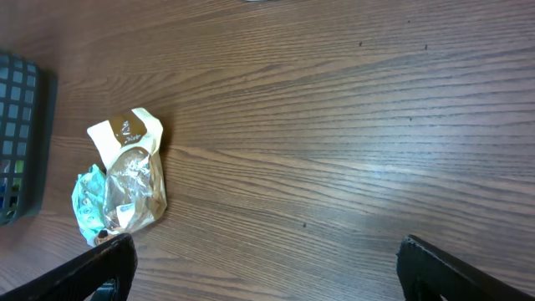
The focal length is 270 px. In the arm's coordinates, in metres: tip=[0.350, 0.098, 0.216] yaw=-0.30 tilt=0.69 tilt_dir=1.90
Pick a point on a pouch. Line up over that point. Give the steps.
Pouch: pixel (129, 181)
Spot straight below the gripper: (355, 202)
Offset right in the image ≈ -0.301 m
Offset up in the image ≈ 0.022 m
Image right, in the arm's axes = (cos(yaw), sin(yaw)) = (cos(-0.30), sin(-0.30)) = (0.955, -0.296)
Image up, in the arm's axes = (-sin(yaw), cos(yaw)) = (0.296, 0.955)
Move = offset right * image right + offset up * image up = -0.301 * (0.955, -0.296) + 0.022 * (0.296, 0.955) = (-0.281, 0.110) m
Goal = tip + move = (0.350, 0.098) + (-0.281, 0.110) = (0.069, 0.208) m
Length of the move = sqrt((-0.281)^2 + 0.110^2) = 0.302 m
Lined up already (within 0.02 m)? 0.302 >= 0.02, so no
